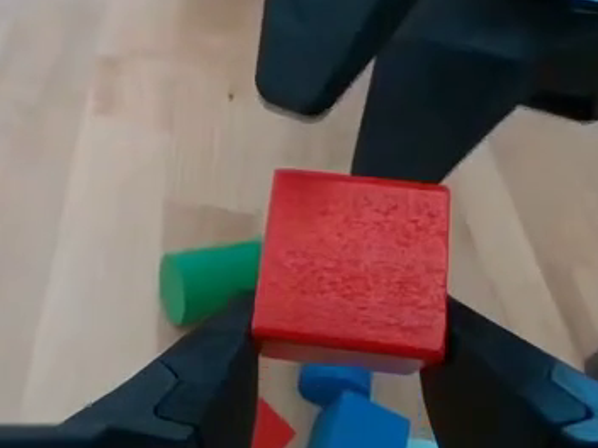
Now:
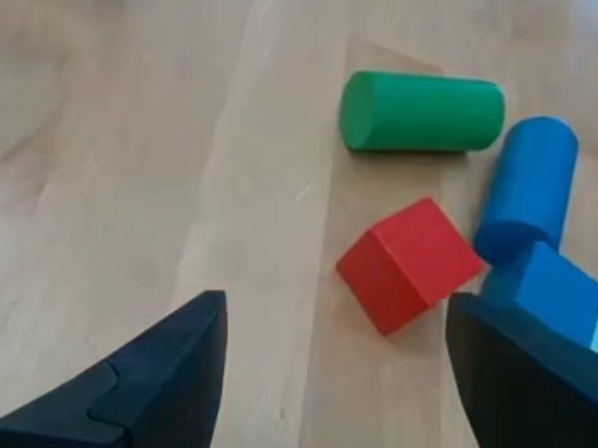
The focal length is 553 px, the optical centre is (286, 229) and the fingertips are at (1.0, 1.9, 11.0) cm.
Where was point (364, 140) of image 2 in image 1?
[181, 318]
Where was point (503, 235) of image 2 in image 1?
[320, 385]
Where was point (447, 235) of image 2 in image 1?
[264, 413]
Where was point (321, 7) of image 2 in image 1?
[136, 179]
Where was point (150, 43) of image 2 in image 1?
out of view
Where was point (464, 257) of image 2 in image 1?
[277, 429]
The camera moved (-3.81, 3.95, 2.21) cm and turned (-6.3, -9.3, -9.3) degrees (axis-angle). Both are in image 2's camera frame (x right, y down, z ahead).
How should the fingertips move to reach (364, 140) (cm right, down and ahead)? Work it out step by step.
In image 1: (181, 318)
Lens distortion: small
Corrected for the turn = (181, 318) rotated by (6.3, 9.3, 9.3) degrees = (265, 245)
Shift in y = 245 - 140 = 105 px
Pixels from centre = 245 - 229 = 16 px
Depth = (focal length * move down - pixels from centre * move ahead) / shift = (553 * 3.95 - 16 * 2.21) / 105 = (2184.35 - 35.36) / 105 = 2148.99 / 105 = 20.5 cm
Right of the camera = (x - centre x) * depth / focal length = (364 - 286) * 20.5 / 553 = 2.9 cm
Down from the camera = (y - centre y) * depth / focal length = (140 - 229) * 20.5 / 553 = -3.3 cm
Offset = (right, down, depth) - fingertips = (2.9, -3.3, 20.5) - (1.0, 1.9, 11.0) = (1.9, -5.2, 9.5) cm
Is that point where the fingertips would close? no
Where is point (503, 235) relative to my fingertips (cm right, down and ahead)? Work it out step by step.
In image 1: (320, 385)
Lens distortion: small
Corrected for the turn = (320, 385) rotated by (6.3, 9.3, 9.3) degrees = (389, 334)
Shift in x = 389 - 503 = -114 px
Pixels from centre = 389 - 286 = 103 px
Depth = (focal length * move right - pixels from centre * move ahead) / shift = (553 * (-3.81) - 103 * 2.21) / (-114) = (-2106.93 - 227.63) / (-114) = -2334.56 / (-114) = 20.5 cm
Right of the camera = (x - centre x) * depth / focal length = (503 - 286) * 20.5 / 553 = 8.0 cm
Down from the camera = (y - centre y) * depth / focal length = (235 - 229) * 20.5 / 553 = 0.2 cm
Offset = (right, down, depth) - fingertips = (8.0, 0.2, 20.5) - (1.0, 1.9, 11.0) = (7.0, -1.7, 9.5) cm
Is that point where the fingertips would close? no
